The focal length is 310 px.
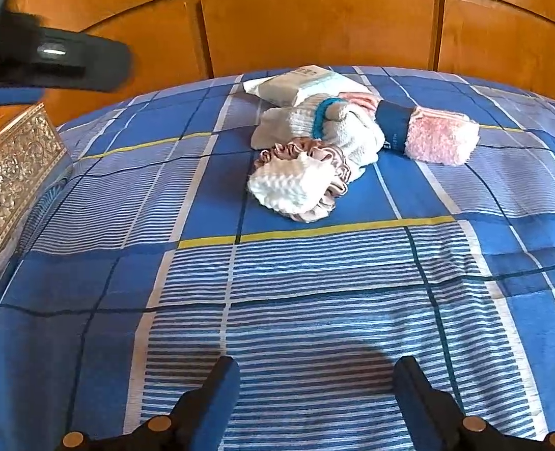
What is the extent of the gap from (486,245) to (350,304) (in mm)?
94

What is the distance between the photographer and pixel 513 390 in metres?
0.090

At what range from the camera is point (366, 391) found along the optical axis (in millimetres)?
104

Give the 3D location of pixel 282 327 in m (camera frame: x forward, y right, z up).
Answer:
(0.131, 0.002, -0.044)

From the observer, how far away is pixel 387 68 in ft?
1.426

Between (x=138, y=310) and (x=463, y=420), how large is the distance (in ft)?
0.494

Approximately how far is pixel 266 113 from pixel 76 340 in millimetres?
207

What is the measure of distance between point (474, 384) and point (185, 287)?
14.5 cm

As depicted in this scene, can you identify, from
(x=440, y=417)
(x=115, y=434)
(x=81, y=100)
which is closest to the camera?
(x=440, y=417)

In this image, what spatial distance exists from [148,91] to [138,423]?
1.763 feet

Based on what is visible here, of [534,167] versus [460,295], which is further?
[534,167]

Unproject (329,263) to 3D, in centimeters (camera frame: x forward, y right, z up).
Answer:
(15.7, 2.6, -1.9)

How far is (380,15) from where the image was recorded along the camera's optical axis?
1.344 ft

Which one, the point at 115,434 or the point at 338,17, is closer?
the point at 115,434

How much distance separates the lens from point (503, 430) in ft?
0.260

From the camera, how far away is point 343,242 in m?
0.167

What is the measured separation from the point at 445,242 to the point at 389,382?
90 millimetres

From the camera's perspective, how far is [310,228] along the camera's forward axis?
0.592ft

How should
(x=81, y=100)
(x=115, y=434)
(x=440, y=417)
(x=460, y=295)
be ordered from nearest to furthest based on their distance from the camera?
(x=440, y=417) < (x=115, y=434) < (x=460, y=295) < (x=81, y=100)

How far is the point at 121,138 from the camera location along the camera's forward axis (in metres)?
0.330

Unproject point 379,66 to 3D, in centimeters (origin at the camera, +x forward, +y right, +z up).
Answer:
(47.3, 16.2, 28.2)

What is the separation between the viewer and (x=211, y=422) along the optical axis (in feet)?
0.235

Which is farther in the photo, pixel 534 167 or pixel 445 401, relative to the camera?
pixel 534 167
